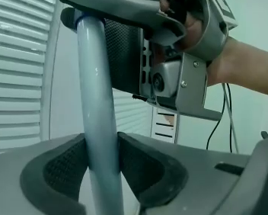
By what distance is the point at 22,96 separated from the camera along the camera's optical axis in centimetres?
13.7

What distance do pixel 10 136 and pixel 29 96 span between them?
80mm

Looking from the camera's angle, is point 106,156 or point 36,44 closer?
point 106,156

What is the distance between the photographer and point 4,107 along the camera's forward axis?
11.4cm

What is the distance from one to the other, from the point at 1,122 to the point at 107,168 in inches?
7.34

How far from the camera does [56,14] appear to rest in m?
0.151

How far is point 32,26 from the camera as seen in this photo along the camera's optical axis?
118 mm

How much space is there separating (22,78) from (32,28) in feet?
0.325

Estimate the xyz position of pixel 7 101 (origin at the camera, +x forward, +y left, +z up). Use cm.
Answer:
(11.6, 19.9, -0.4)

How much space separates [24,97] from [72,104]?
3.98 inches

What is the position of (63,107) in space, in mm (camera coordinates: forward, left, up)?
(211, 143, -7)

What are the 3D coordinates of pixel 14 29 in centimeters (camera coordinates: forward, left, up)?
(9.3, 19.7, 12.2)

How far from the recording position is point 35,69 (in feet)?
0.482

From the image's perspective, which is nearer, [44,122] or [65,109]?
[44,122]

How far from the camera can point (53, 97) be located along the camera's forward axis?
18.7 cm

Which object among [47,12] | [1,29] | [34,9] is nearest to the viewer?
[1,29]

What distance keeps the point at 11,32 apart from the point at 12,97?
0.389ft

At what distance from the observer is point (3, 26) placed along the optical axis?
2.96 inches

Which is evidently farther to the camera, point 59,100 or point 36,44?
point 59,100

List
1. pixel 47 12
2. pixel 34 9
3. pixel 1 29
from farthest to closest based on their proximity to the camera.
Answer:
pixel 47 12 > pixel 34 9 > pixel 1 29

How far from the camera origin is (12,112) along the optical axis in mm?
127

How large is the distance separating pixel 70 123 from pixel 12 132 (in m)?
0.119

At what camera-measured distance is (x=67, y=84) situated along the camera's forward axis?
0.209 meters
